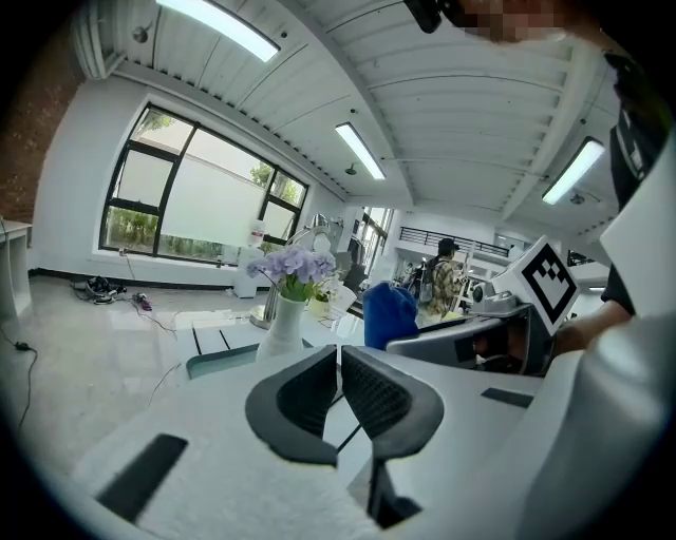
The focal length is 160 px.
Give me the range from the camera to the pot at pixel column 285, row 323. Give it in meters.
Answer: about 0.288 meters
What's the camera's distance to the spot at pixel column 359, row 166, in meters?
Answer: about 2.828 meters
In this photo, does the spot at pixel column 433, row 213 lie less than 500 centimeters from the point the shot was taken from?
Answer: yes
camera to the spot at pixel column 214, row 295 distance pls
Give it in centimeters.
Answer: about 218.6 centimeters
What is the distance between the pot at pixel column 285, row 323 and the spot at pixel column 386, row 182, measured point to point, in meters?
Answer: about 3.676 meters
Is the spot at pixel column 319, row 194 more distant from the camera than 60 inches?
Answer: yes
